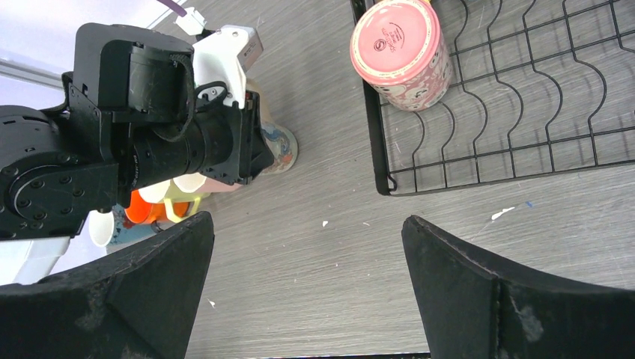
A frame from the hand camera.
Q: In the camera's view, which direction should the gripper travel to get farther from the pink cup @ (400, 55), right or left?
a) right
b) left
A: b)
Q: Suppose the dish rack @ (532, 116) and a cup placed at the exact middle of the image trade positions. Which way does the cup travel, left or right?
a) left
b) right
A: b)
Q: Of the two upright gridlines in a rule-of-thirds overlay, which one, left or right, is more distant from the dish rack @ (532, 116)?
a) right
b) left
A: b)
